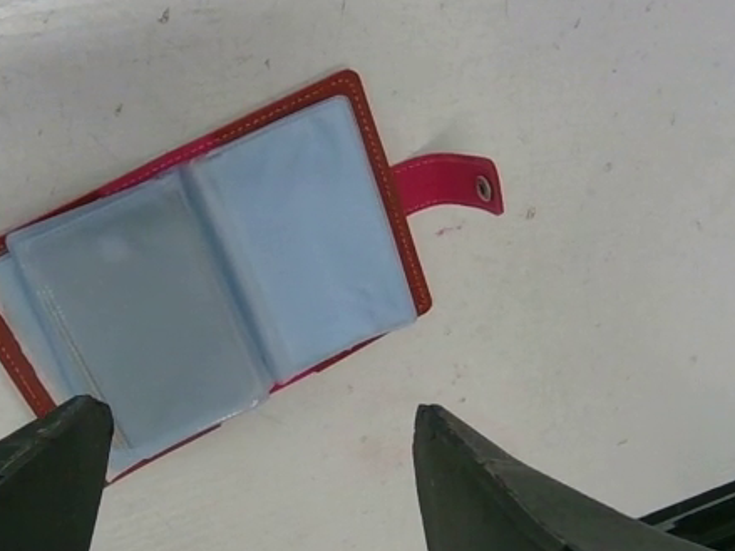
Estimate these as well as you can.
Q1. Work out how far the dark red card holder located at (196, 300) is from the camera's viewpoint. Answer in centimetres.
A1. 25.8

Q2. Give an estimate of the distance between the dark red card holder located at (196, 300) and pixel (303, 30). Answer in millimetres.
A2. 103

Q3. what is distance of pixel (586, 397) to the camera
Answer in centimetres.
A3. 37.8

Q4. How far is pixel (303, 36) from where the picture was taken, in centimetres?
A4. 26.3

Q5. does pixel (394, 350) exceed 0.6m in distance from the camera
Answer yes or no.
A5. no

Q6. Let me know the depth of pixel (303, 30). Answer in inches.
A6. 10.3

